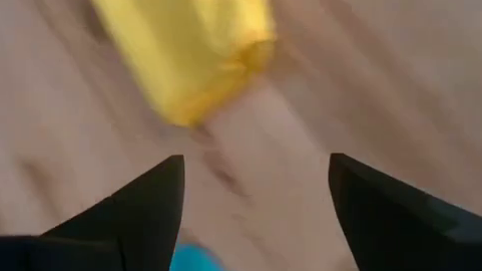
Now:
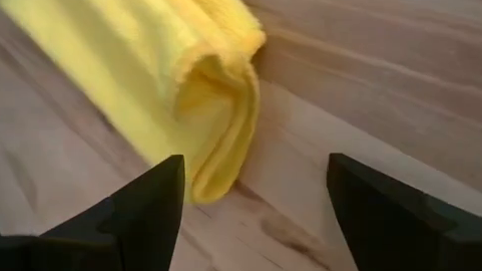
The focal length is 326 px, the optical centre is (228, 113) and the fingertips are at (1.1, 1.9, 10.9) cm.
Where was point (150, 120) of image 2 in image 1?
[156, 46]
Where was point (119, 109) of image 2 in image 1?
[129, 27]
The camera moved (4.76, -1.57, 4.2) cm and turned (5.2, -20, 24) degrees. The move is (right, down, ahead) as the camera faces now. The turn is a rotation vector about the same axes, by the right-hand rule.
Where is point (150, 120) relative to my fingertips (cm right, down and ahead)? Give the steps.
Same point in image 1: (156, 46)
Lens distortion: small
Without the rotation = (156, 46) rotated by (-5.2, 20, -24) degrees = (254, 88)
Shift in x = 254 - 150 = 104 px
Pixels from centre = 254 - 228 = 26 px
Depth = (focal length * move right - pixels from centre * move ahead) / shift = (326 * 4.76 - 26 * 4.2) / 104 = (1551.76 - 109.2) / 104 = 1442.56 / 104 = 13.9 cm
Right of the camera = (x - centre x) * depth / focal length = (150 - 228) * 13.9 / 326 = -3.3 cm
Down from the camera = (y - centre y) * depth / focal length = (120 - 113) * 13.9 / 326 = 0.3 cm
Offset = (right, down, depth) - fingertips = (-3.3, 0.3, 13.9) - (1.1, 1.9, 10.9) = (-4.4, -1.6, 3.0) cm
Between the fingers? no
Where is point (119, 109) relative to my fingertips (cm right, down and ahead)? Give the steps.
Same point in image 1: (129, 27)
Lens distortion: small
Without the rotation = (129, 27) rotated by (-5.2, 20, -24) degrees = (225, 83)
Shift in x = 225 - 119 = 106 px
Pixels from centre = 225 - 228 = -3 px
Depth = (focal length * move right - pixels from centre * move ahead) / shift = (326 * 4.76 - (-3) * 4.2) / 106 = (1551.76 - (-12.6)) / 106 = 1564.36 / 106 = 14.8 cm
Right of the camera = (x - centre x) * depth / focal length = (119 - 228) * 14.8 / 326 = -4.9 cm
Down from the camera = (y - centre y) * depth / focal length = (109 - 113) * 14.8 / 326 = -0.2 cm
Offset = (right, down, depth) - fingertips = (-4.9, -0.2, 14.8) - (1.1, 1.9, 10.9) = (-6.0, -2.1, 3.9) cm
Between the fingers? no
